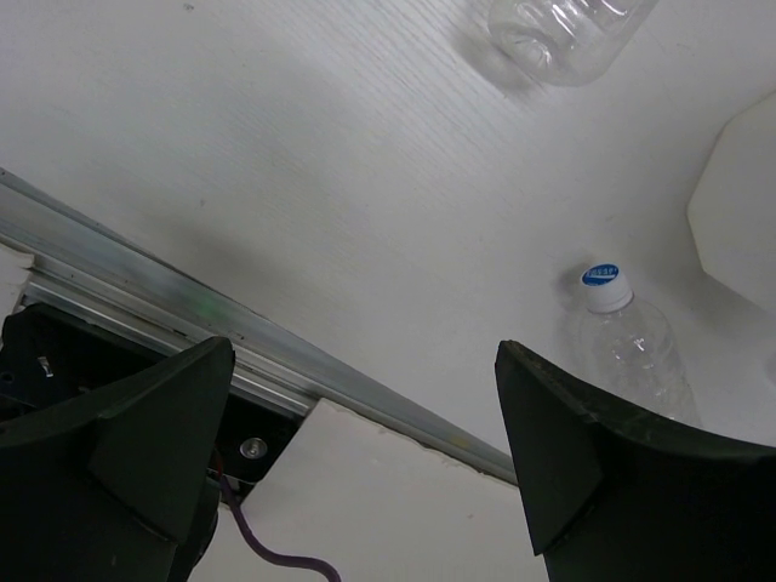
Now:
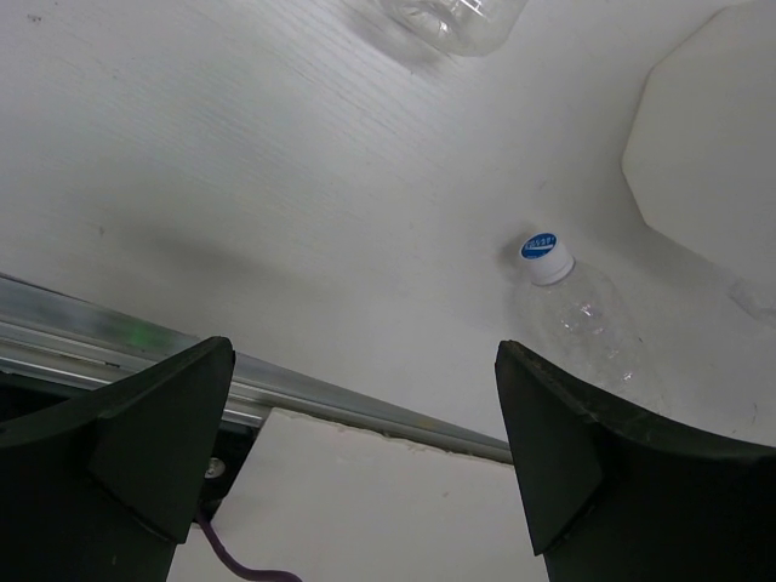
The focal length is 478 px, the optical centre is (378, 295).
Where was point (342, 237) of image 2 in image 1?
[416, 241]
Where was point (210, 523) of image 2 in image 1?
[240, 506]
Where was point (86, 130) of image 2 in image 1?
[208, 109]
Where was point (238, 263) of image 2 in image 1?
[316, 252]
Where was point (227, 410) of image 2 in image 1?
[277, 394]
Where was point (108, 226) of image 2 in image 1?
[207, 199]
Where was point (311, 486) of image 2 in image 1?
[342, 485]
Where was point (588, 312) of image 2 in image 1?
[641, 346]
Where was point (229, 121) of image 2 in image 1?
[334, 118]
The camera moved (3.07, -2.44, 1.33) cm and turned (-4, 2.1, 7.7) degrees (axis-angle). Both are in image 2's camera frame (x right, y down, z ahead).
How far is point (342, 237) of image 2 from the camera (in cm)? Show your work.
In image 1: (416, 241)
Lens distortion: small
Without the rotation = (416, 241) rotated by (4, -2.1, -7.7) degrees = (389, 204)
Disparity in x = 389 - 342 = 47 px
Pixels from centre = 389 - 378 = 11 px
Depth = (focal length · move right - pixels from centre · move ahead) / disparity = (478 · 3.07 - 11 · 1.33) / 47 = (1467.46 - 14.63) / 47 = 1452.83 / 47 = 30.9 cm
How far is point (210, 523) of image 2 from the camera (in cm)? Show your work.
In image 1: (240, 506)
Lens distortion: small
Without the rotation = (240, 506) rotated by (4, -2.1, -7.7) degrees = (252, 486)
Disparity in x = 252 - 210 = 42 px
Pixels from centre = 252 - 378 = -126 px
Depth = (focal length · move right - pixels from centre · move ahead) / disparity = (478 · 3.07 - (-126) · 1.33) / 42 = (1467.46 - (-167.58)) / 42 = 1635.04 / 42 = 38.9 cm
